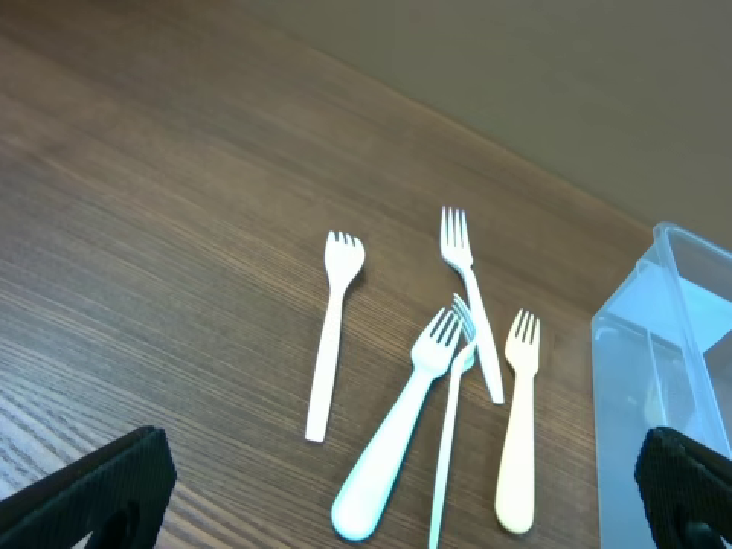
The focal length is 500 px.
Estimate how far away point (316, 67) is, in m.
0.561
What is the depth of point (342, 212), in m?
0.390
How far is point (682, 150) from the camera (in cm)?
55.3
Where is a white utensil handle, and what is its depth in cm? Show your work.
Pixel: (363, 496)
Endpoints: (367, 446), (400, 463)
Size in the image = sqrt((400 - 367)**2 + (463 - 446)**2) = 37 px
True size ~ 1.8 cm
Distance from the camera = focal length * true size / size in the image = 500 * 1.8 / 37 = 24.3 cm
